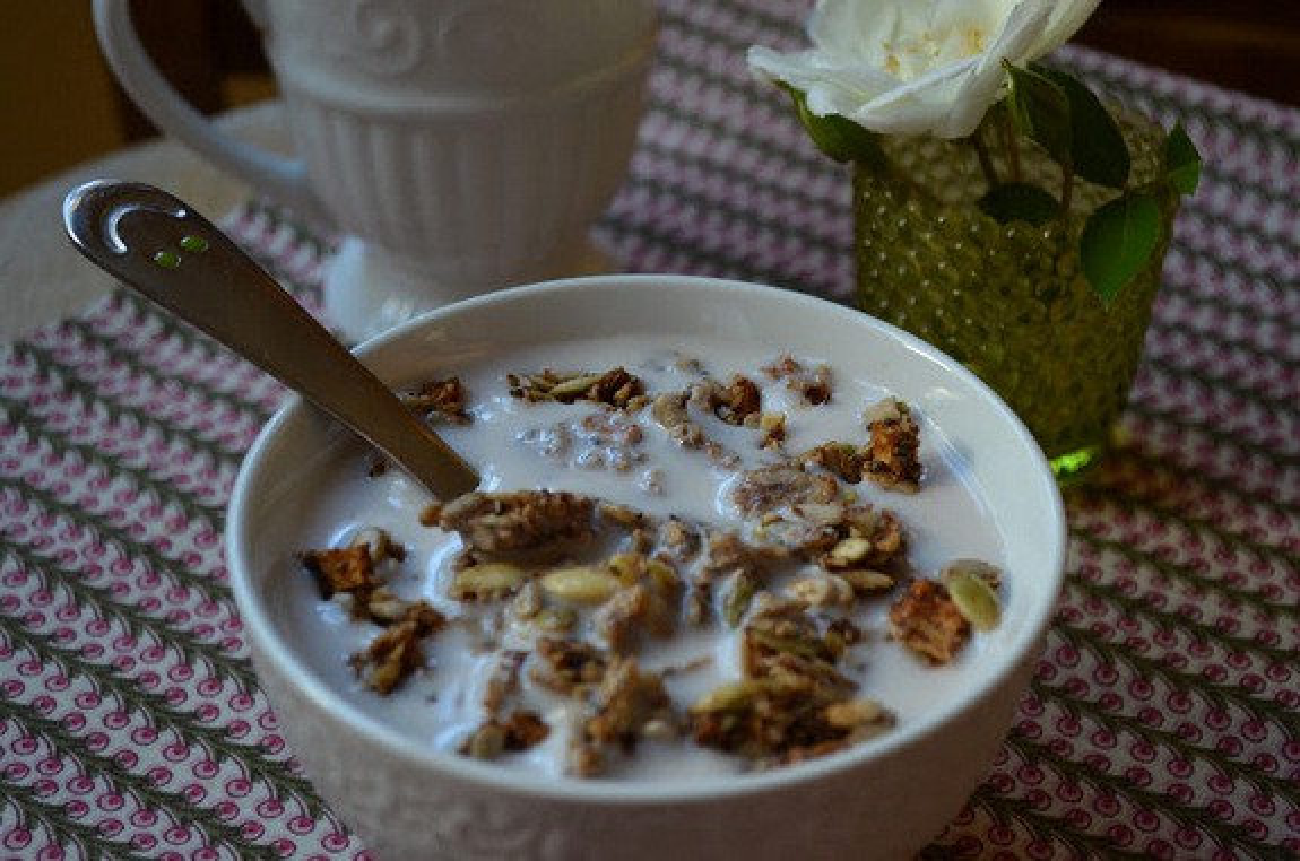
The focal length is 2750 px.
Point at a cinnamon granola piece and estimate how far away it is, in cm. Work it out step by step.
Position in the image: (620, 715)
Endpoints: (573, 771), (659, 674)
Apparent span = √((659 − 573)² + (771 − 674)²) = 130 px
Real span ≈ 1.8 cm
Depth = focal length × real span ÷ apparent span = 2750 × 1.8 ÷ 130 = 38.1 cm
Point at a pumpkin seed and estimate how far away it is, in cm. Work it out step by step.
Position in the image: (579, 584)
Endpoints: (541, 581), (618, 586)
Apparent span = √((618 − 541)² + (586 − 581)²) = 77 px
Real span ≈ 1.1 cm
Depth = focal length × real span ÷ apparent span = 2750 × 1.1 ÷ 77 = 39.3 cm
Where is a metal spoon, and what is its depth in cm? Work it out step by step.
Position in the image: (249, 317)
Endpoints: (73, 190), (475, 484)
Apparent span = √((475 − 73)² + (484 − 190)²) = 498 px
Real span ≈ 7.9 cm
Depth = focal length × real span ÷ apparent span = 2750 × 7.9 ÷ 498 = 43.6 cm
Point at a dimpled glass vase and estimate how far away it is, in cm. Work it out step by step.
Position in the image: (1009, 283)
Endpoints: (882, 143), (1127, 396)
Apparent span = √((1127 − 882)² + (396 − 143)²) = 352 px
Real span ≈ 6.4 cm
Depth = focal length × real span ÷ apparent span = 2750 × 6.4 ÷ 352 = 50.0 cm
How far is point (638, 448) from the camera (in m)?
0.438
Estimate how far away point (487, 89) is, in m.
0.512
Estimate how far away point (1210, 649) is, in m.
0.473
